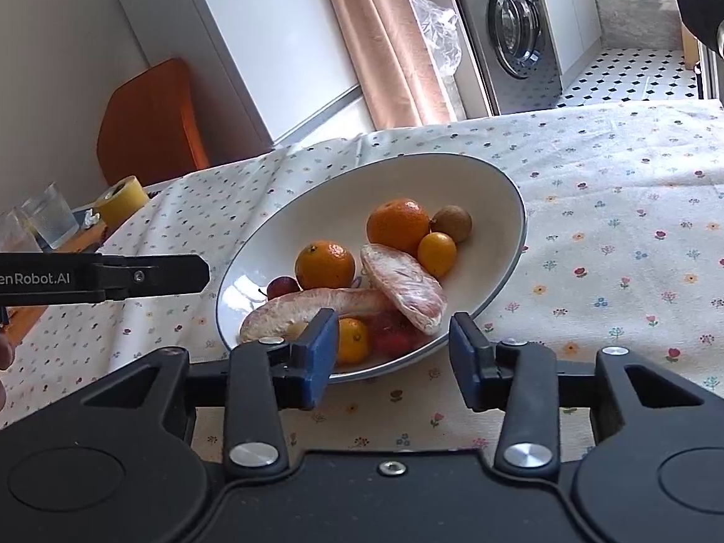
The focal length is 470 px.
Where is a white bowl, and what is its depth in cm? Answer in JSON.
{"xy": [334, 211], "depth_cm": 36.8}
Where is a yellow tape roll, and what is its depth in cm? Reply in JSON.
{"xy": [122, 200], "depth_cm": 59.3}
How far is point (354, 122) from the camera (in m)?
1.30
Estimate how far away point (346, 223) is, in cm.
36.2
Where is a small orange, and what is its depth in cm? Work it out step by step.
Location: (397, 226)
Edge pixels: (371, 214), (427, 232)
Apparent size = √((427 - 371)² + (232 - 214)²) = 59 px
Physical size ≈ 4.0 cm
Depth = focal length · physical size / apparent size = 470 · 4.0 / 59 = 31.9 cm
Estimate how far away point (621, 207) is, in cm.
28.5
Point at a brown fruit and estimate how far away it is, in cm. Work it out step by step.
Location: (452, 220)
Edge pixels: (435, 213), (470, 232)
Apparent size = √((470 - 435)² + (232 - 213)²) = 40 px
Physical size ≈ 2.6 cm
Depth = focal length · physical size / apparent size = 470 · 2.6 / 40 = 30.6 cm
